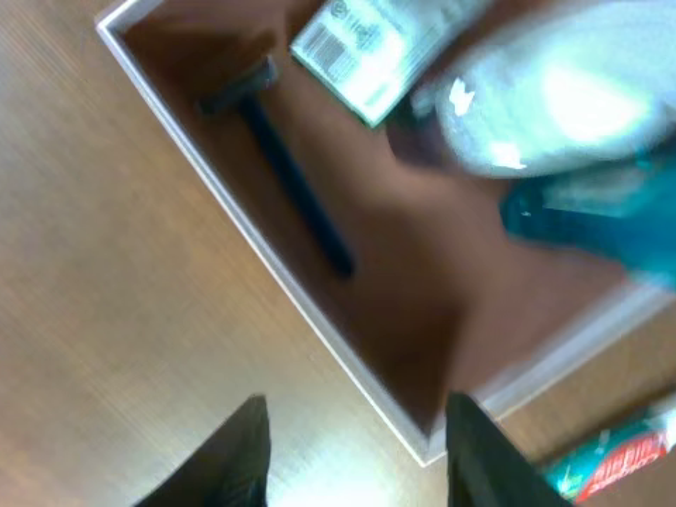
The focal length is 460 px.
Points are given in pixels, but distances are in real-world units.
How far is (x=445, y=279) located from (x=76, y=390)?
0.216 m

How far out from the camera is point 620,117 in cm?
13.9

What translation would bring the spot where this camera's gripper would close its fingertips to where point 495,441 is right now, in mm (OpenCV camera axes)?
(23, -5, -23)

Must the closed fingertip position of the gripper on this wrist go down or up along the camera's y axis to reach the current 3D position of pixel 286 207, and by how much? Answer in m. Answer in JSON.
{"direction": "up", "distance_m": 0.059}

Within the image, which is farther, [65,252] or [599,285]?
[599,285]

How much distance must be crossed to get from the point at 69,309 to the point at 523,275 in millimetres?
255

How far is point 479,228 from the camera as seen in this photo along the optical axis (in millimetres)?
261

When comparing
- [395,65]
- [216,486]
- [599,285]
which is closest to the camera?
[216,486]

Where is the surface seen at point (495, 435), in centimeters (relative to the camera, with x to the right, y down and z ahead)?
(2.6, 3.0, 7.3)

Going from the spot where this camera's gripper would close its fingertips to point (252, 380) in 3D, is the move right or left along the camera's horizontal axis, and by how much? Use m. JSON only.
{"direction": "left", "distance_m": 0.050}

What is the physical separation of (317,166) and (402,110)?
0.178 ft

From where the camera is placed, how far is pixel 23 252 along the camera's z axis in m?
0.240

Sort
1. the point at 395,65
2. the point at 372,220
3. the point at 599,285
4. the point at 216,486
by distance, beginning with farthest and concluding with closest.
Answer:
the point at 599,285
the point at 372,220
the point at 395,65
the point at 216,486

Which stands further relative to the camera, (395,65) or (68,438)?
(68,438)

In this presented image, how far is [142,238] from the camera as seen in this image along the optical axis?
0.244 metres

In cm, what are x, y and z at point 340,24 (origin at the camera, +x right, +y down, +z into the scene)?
(0.1, -10.8, 21.3)

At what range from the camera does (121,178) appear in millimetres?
238

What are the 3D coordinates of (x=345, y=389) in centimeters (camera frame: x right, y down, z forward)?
(0.5, 8.0, 27.0)

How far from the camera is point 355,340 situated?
10.35 inches

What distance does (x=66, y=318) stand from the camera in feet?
0.813

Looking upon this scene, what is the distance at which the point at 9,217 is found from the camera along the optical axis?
23.6cm

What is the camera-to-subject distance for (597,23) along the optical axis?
0.128m

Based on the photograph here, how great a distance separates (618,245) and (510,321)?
4.55 inches

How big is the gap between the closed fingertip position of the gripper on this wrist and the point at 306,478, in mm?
211

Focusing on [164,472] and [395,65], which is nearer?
[395,65]

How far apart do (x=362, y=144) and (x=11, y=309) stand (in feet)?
0.677

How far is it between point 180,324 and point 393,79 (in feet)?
0.567
